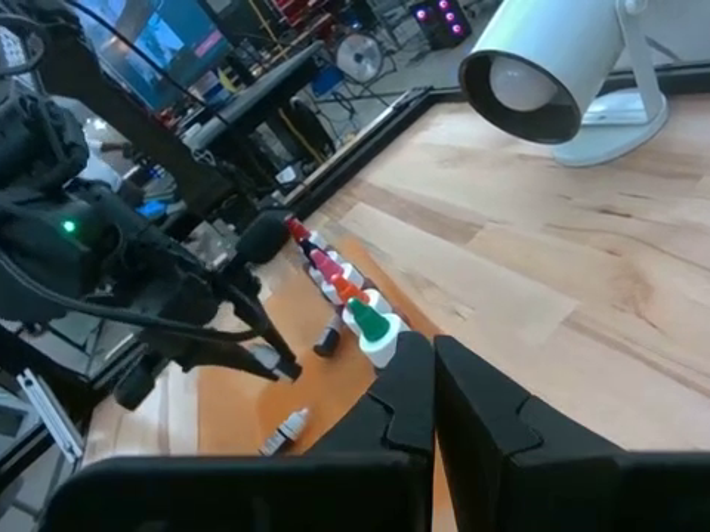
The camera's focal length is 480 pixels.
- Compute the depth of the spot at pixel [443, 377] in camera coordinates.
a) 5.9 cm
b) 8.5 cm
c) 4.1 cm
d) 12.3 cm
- b
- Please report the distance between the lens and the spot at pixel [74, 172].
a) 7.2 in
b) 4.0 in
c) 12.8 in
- c
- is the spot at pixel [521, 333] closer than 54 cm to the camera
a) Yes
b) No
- a
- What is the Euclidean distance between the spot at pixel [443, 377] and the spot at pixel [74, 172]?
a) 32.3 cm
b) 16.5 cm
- a
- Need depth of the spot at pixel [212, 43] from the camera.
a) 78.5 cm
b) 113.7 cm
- b
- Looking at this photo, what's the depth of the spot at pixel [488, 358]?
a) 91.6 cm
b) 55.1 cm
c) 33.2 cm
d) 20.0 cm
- c
